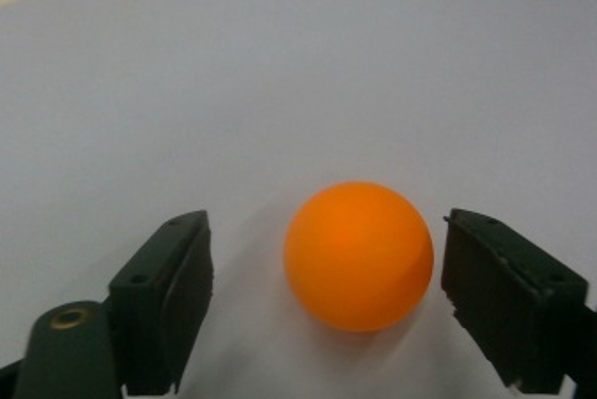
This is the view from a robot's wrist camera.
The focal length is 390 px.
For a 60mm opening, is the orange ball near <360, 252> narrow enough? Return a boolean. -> True
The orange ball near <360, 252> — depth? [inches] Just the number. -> 3.5
